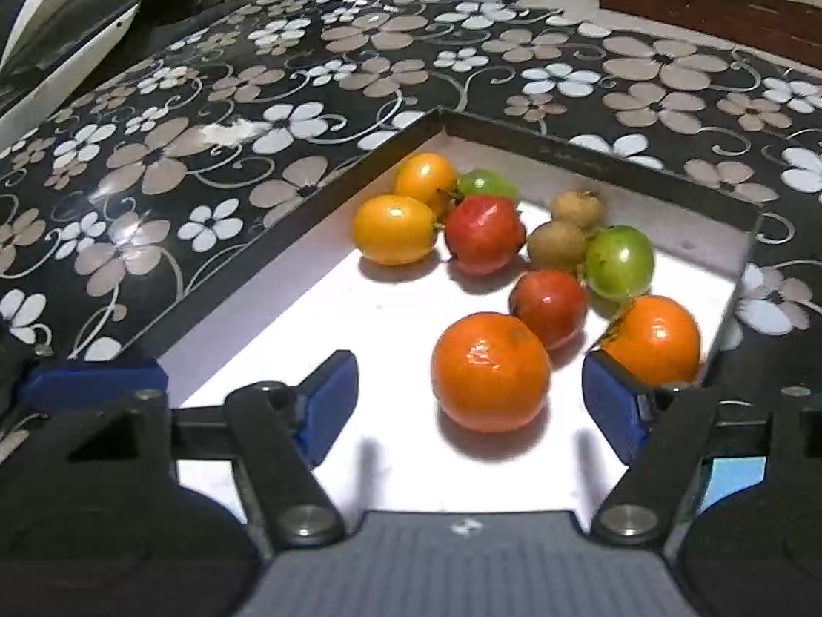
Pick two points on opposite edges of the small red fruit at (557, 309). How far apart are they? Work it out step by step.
Physical size ≈ 3.0 cm
Edge pixels: (523, 276), (579, 331)
Size in the image = sqrt((579 - 523)^2 + (331 - 276)^2) = 78 px
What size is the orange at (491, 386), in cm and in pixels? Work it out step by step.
Physical size ≈ 4.0 cm
Edge pixels: (491, 313), (491, 432)
Size in the image = 432 - 313 = 119 px
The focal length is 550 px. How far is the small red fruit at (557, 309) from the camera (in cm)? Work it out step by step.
Distance = focal length * physical size / size in the image = 550 * 3.0 / 78 = 21.2 cm
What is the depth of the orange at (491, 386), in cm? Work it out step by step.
Distance = focal length * physical size / size in the image = 550 * 4.0 / 119 = 18.5 cm
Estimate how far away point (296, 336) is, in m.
0.232
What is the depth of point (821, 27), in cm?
130.6
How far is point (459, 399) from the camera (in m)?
0.172
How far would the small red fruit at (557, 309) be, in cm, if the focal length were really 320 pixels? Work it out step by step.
Distance = focal length * physical size / size in the image = 320 * 3.0 / 78 = 12.3 cm
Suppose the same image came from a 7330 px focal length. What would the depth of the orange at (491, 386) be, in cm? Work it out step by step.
Distance = focal length * physical size / size in the image = 7330 * 4.0 / 119 = 246.4 cm
